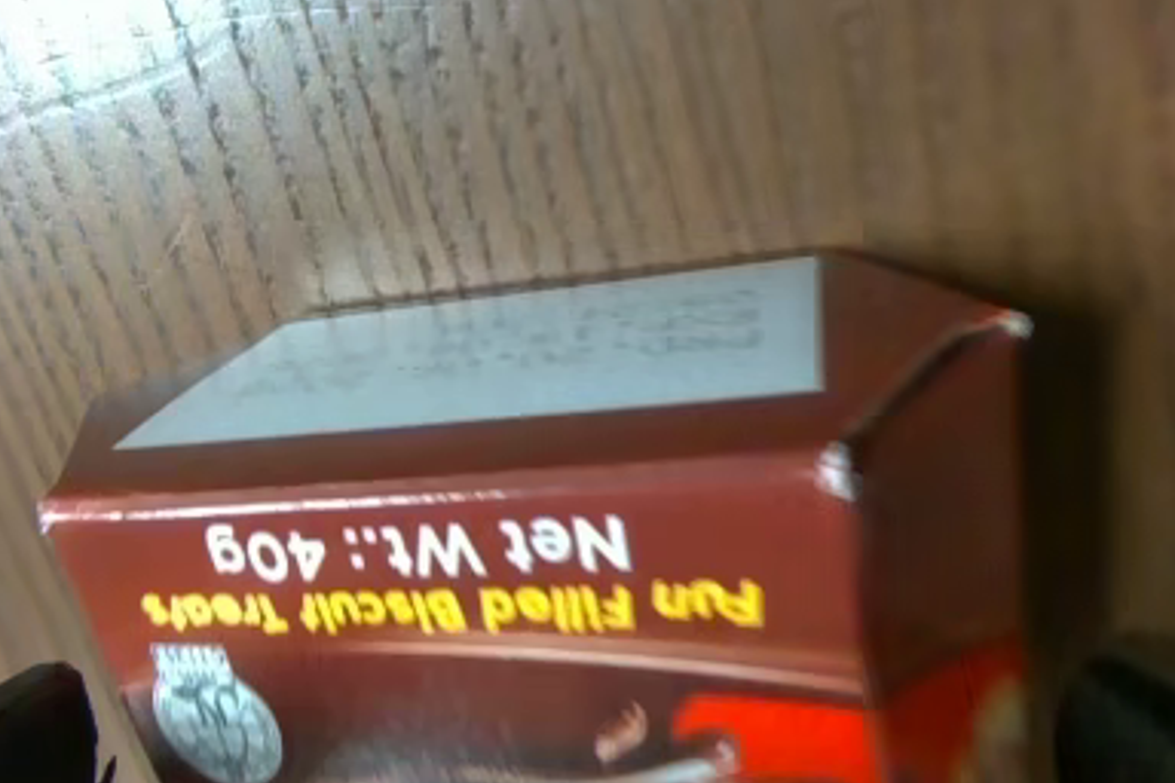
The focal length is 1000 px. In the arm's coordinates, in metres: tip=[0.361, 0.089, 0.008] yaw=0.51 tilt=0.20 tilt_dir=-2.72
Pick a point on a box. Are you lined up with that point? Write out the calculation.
Box: pixel (546, 558)
Going straight down, the gripper lands at: (557, 738)
Gap right in the image: about 0.002 m
Gap up in the image: about 0.033 m
Image right, in the arm's axes = (cos(yaw), sin(yaw)) = (cos(0.51), sin(0.51)) = (0.873, 0.488)
Image up, in the arm's axes = (-sin(yaw), cos(yaw)) = (-0.488, 0.873)
Move = gap right * image right + gap up * image up = 0.002 * (0.873, 0.488) + 0.033 * (-0.488, 0.873) = (-0.014, 0.030) m
New position = tip + move = (0.361, 0.089) + (-0.014, 0.030) = (0.347, 0.119) m
Distance to move = sqrt((-0.014)^2 + 0.030^2) = 0.033 m
Lined up (within 0.02 m)? 0.033 >= 0.02, so no
